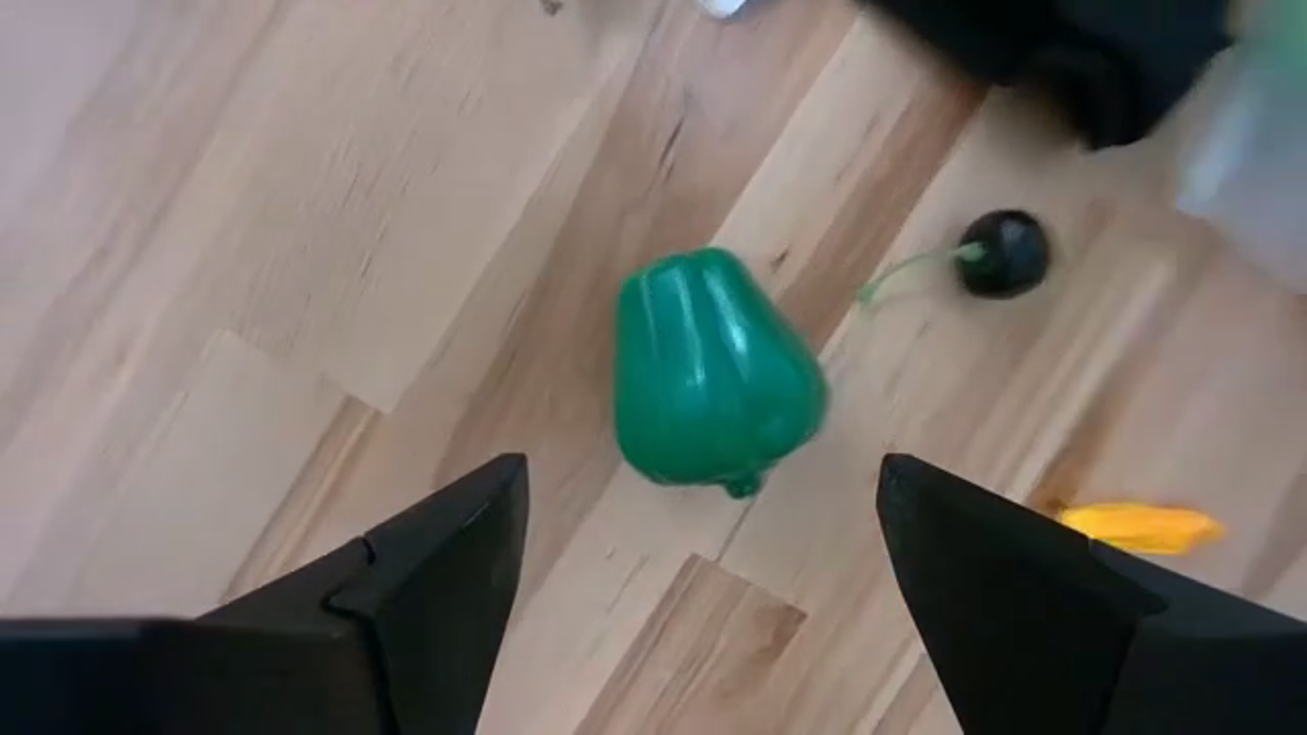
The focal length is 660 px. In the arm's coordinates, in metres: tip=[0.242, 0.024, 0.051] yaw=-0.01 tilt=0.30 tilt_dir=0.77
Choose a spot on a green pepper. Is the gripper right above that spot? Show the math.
Green pepper: pixel (713, 376)
Where the gripper would land: (670, 438)
Offset right in the image ≈ 0.009 m
Offset up in the image ≈ 0.014 m
Image right, in the arm's axes = (cos(yaw), sin(yaw)) = (cos(-0.01), sin(-0.01)) = (1.000, -0.010)
Image up, in the arm's axes = (-sin(yaw), cos(yaw)) = (0.010, 1.000)
Move = offset right * image right + offset up * image up = 0.009 * (1.000, -0.010) + 0.014 * (0.010, 1.000) = (0.009, 0.014) m
New position = tip + move = (0.242, 0.024) + (0.009, 0.014) = (0.251, 0.038) m
Distance to move = sqrt(0.009^2 + 0.014^2) = 0.017 m
Lined up (within 0.02 m)? 0.017 < 0.02, so yes
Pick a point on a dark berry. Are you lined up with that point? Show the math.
Dark berry: pixel (1003, 250)
Where the gripper would land: (670, 438)
Offset right in the image ≈ 0.096 m
Offset up in the image ≈ 0.042 m
Image right, in the arm's axes = (cos(yaw), sin(yaw)) = (cos(-0.01), sin(-0.01)) = (1.000, -0.010)
Image up, in the arm's axes = (-sin(yaw), cos(yaw)) = (0.010, 1.000)
Move = offset right * image right + offset up * image up = 0.096 * (1.000, -0.010) + 0.042 * (0.010, 1.000) = (0.096, 0.041) m
New position = tip + move = (0.242, 0.024) + (0.096, 0.041) = (0.338, 0.065) m
Distance to move = sqrt(0.096^2 + 0.041^2) = 0.104 m
Lined up (within 0.02 m)? 0.104 >= 0.02, so no
